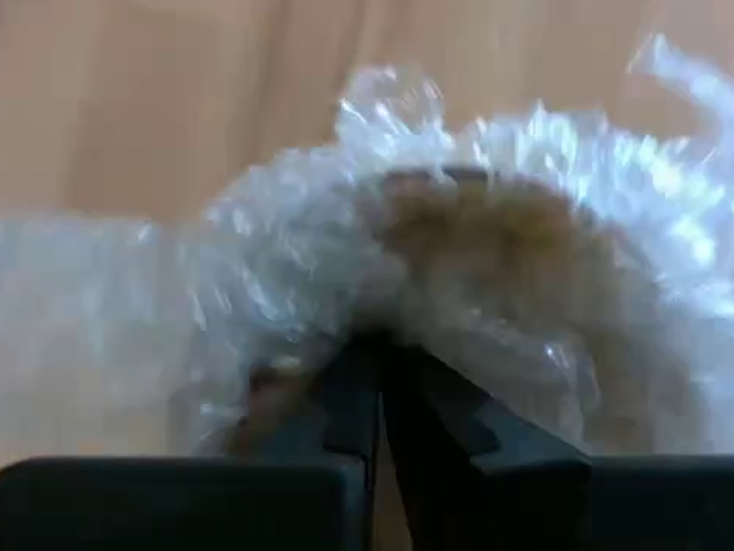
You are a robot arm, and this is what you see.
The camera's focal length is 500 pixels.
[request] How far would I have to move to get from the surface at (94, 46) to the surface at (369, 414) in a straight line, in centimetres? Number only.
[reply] 13.6
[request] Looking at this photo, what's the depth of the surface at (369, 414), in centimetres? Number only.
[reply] 6.9
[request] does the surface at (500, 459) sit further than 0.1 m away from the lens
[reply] No
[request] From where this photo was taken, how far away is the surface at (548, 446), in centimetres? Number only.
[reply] 6.1
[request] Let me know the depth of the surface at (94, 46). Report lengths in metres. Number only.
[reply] 0.139
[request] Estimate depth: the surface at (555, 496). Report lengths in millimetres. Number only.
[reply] 37
